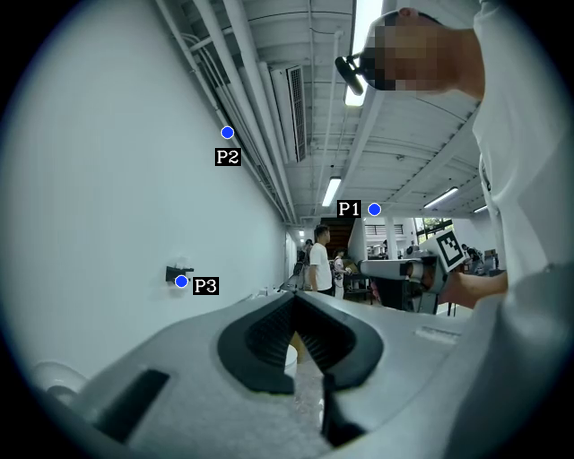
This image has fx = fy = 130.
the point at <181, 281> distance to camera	2.3 feet
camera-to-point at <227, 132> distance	4.4 feet
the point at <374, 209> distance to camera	13.0 feet
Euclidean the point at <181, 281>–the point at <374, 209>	15.9 feet
